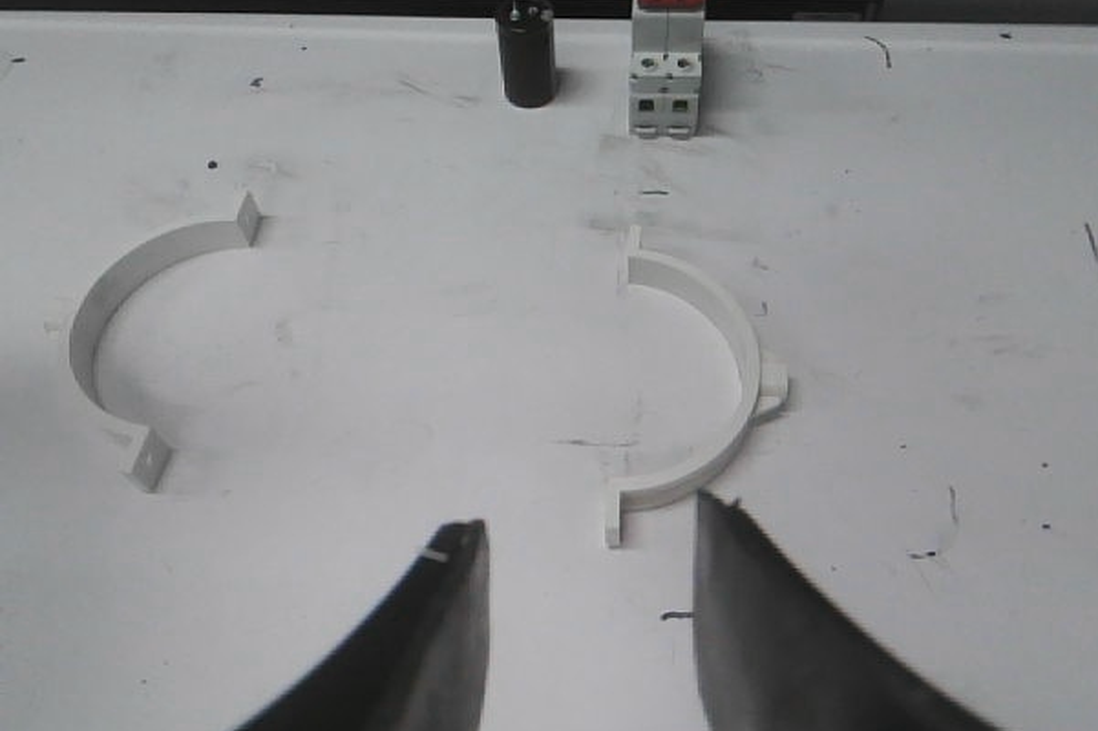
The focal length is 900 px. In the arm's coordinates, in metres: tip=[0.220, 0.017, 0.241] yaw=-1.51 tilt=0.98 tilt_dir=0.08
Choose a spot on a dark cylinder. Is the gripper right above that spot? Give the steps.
Dark cylinder: pixel (525, 15)
Spot straight below the gripper: below the picture
Gap right in the picture ≈ -0.036 m
Gap up in the picture ≈ 0.358 m
Picture right, in the arm's axes = (cos(yaw), sin(yaw)) = (cos(-1.51), sin(-1.51)) = (0.061, -0.998)
Picture up, in the arm's axes = (-sin(yaw), cos(yaw)) = (0.998, 0.061)
Move = gap right × picture right + gap up × picture up = -0.036 × (0.061, -0.998) + 0.358 × (0.998, 0.061) = (0.355, 0.058) m
Goal = tip + move = (0.220, 0.017) + (0.355, 0.058) = (0.575, 0.075) m
Distance to move = √(0.355² + 0.058²) = 0.360 m
Lined up (within 0.02 m)? 0.360 ≥ 0.02, so no
